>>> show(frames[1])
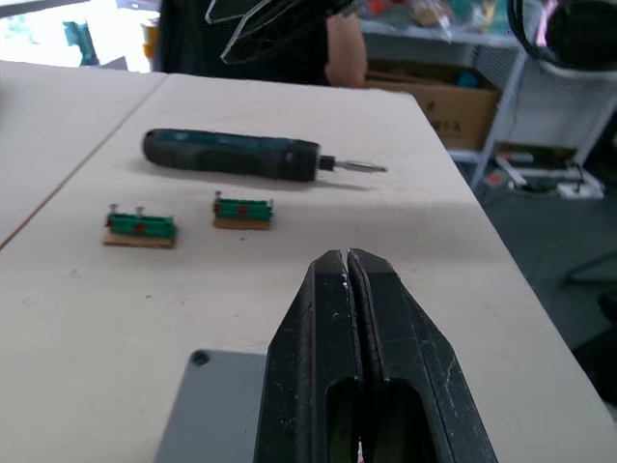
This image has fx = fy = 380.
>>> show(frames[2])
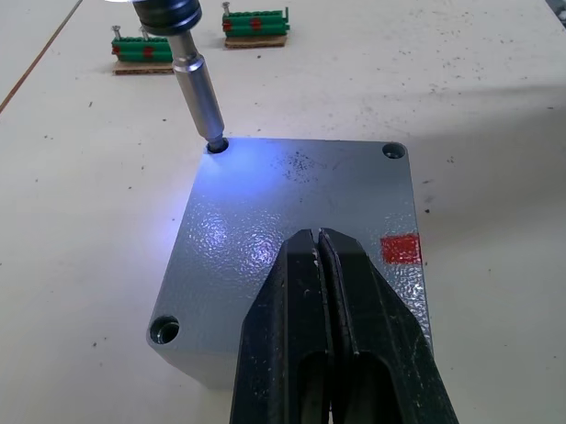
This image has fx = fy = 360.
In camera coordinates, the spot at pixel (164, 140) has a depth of 8.1 inches.
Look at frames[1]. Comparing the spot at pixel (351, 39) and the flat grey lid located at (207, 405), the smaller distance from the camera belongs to the flat grey lid located at (207, 405).
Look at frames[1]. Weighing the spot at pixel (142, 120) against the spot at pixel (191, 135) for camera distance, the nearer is the spot at pixel (191, 135).
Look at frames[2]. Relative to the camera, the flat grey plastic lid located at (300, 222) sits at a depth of 4.3 inches.
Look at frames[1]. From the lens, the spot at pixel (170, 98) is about 20.2 inches away.
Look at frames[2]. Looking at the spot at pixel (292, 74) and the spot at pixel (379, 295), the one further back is the spot at pixel (292, 74).
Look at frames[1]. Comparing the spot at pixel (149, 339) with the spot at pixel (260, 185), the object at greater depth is the spot at pixel (260, 185).
